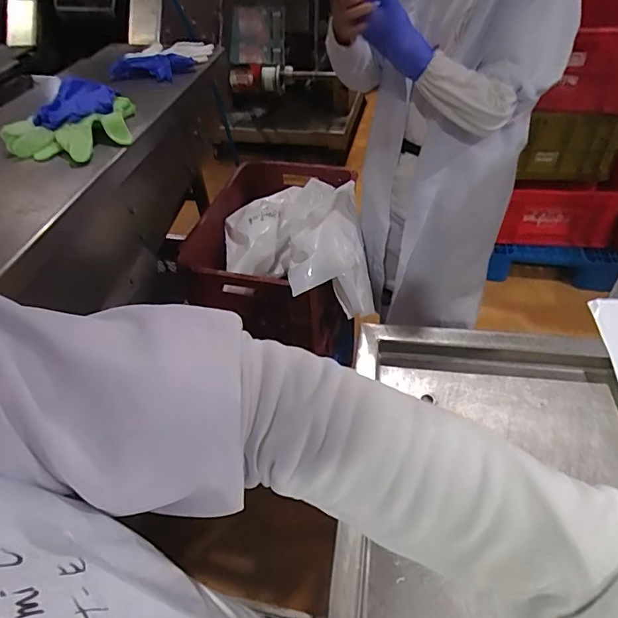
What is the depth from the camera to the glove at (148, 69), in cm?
87.0
